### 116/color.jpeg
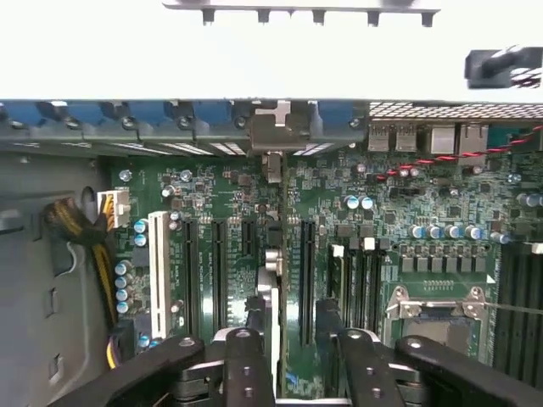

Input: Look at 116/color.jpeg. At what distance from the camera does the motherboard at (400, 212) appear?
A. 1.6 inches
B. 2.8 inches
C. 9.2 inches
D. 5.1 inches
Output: C.
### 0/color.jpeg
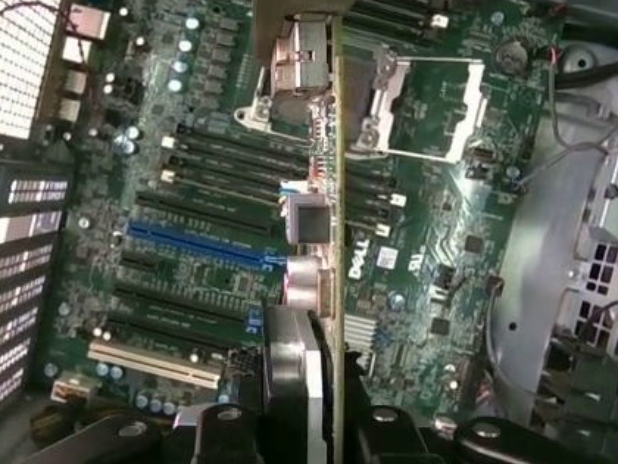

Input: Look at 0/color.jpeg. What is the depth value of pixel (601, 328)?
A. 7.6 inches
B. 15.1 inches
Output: B.
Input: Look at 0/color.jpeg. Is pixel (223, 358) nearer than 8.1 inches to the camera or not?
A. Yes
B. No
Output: B.
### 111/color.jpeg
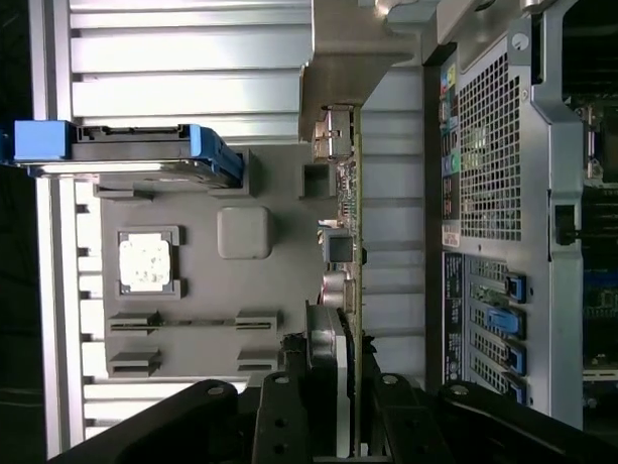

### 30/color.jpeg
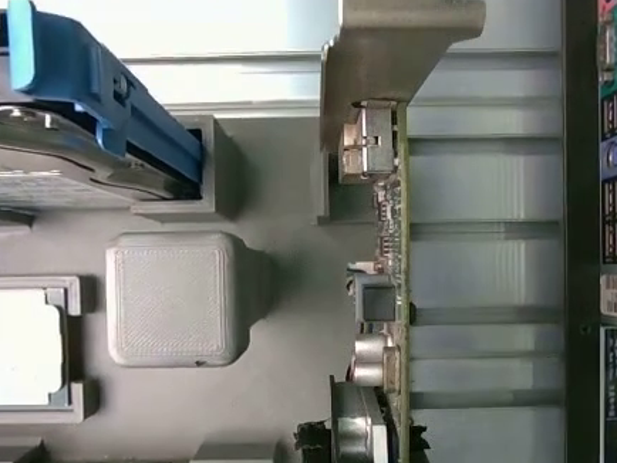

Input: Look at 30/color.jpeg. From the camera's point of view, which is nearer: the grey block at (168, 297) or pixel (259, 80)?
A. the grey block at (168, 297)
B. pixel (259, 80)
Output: A.
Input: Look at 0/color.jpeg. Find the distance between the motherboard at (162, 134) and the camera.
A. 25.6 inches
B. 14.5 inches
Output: B.
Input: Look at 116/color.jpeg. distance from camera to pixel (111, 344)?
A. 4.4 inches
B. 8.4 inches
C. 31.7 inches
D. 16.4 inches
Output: B.
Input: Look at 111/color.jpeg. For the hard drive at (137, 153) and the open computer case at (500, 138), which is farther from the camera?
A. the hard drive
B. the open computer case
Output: B.
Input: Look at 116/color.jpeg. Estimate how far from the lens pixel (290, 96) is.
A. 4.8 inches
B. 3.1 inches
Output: B.
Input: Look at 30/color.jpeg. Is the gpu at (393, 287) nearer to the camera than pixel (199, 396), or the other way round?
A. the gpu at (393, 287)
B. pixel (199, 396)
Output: A.
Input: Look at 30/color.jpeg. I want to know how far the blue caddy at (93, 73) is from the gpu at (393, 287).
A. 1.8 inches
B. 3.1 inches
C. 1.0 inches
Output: B.
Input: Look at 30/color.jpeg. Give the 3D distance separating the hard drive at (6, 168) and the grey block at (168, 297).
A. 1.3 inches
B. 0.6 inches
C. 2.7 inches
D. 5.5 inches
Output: C.
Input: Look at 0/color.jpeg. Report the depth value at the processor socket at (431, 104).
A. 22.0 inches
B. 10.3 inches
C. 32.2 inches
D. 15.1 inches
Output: D.
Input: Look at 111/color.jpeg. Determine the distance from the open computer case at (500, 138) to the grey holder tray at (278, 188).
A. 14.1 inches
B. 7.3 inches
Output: B.
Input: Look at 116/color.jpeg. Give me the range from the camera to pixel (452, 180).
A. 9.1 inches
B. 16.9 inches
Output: A.
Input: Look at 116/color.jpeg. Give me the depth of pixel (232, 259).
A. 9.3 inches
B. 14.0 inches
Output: A.
